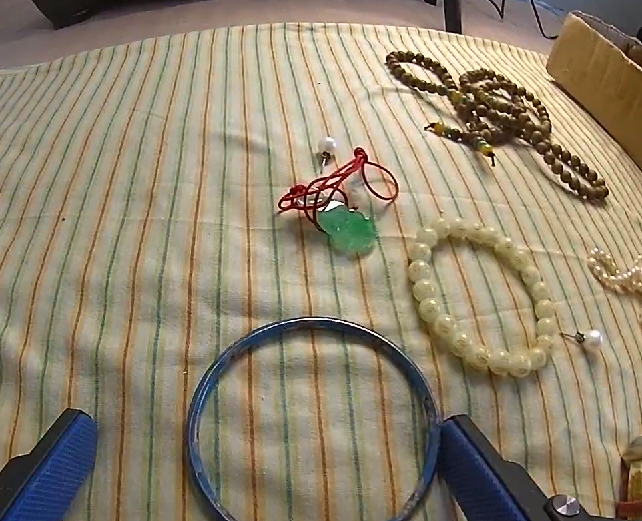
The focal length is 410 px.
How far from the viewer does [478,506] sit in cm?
8.0

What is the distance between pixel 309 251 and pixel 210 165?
0.189 ft

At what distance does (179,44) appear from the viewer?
23.2 centimetres

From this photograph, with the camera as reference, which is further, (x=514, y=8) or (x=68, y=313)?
(x=514, y=8)

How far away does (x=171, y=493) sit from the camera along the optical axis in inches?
3.51

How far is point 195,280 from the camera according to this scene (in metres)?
0.127

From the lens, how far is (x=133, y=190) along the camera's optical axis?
0.485ft

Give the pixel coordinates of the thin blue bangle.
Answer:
(309, 432)

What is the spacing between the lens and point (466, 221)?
0.512 feet

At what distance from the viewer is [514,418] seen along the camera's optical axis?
4.43 inches

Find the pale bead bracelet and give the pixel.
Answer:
(484, 295)

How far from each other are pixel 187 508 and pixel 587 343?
0.477ft

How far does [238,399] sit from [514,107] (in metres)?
0.218

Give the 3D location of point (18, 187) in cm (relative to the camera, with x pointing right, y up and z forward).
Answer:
(-13.0, 3.6, 14.3)

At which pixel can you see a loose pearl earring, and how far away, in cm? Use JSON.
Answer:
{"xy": [591, 337], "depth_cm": 13.0}

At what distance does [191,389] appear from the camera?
106mm

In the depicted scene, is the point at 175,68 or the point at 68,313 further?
the point at 175,68

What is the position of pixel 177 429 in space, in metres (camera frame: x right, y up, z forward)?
(-0.038, -0.046, 0.099)

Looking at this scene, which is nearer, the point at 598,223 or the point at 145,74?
the point at 598,223

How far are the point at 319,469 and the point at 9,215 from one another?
152 millimetres
